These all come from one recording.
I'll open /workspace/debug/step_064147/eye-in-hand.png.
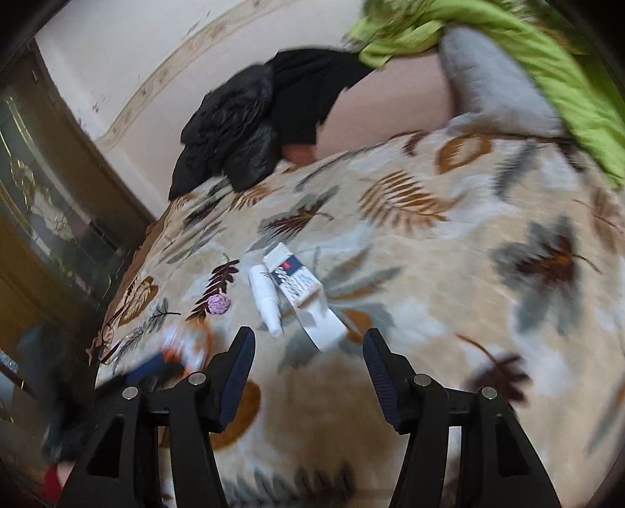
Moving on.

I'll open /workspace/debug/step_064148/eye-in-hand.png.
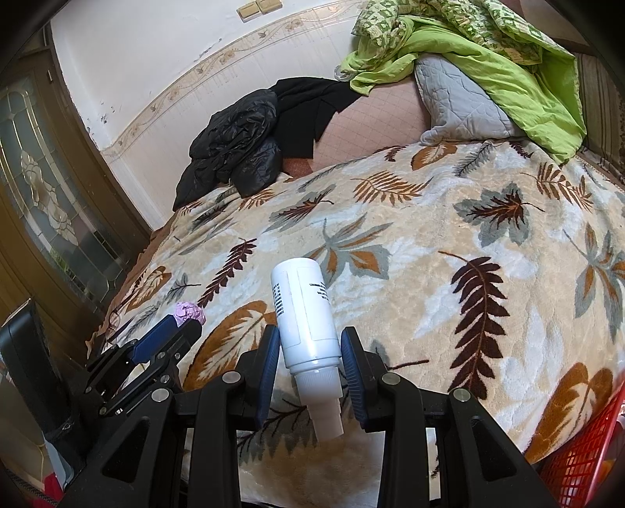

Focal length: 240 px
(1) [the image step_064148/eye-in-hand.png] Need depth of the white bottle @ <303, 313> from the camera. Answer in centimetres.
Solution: about 11.6 cm
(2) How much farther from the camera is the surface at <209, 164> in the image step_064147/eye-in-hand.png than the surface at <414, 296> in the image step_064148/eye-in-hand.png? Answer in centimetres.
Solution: 36.5 cm
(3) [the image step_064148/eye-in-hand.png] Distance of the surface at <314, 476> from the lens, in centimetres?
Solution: about 13.9 cm
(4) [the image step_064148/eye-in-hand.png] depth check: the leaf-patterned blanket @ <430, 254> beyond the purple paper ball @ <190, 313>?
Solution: yes
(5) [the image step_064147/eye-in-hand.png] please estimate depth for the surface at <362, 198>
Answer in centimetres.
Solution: about 34.6 cm
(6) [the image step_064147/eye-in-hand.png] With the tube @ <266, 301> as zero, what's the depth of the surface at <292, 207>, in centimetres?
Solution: about 15.3 cm
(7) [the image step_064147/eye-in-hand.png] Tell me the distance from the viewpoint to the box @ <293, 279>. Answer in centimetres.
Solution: about 24.8 cm
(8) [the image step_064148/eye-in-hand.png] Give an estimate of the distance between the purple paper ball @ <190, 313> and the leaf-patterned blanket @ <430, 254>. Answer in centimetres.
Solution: about 25.9 cm
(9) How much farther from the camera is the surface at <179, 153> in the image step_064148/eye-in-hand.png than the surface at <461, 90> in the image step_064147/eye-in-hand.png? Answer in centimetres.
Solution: 60.6 cm
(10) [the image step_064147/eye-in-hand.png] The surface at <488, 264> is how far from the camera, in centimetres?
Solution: about 18.5 cm
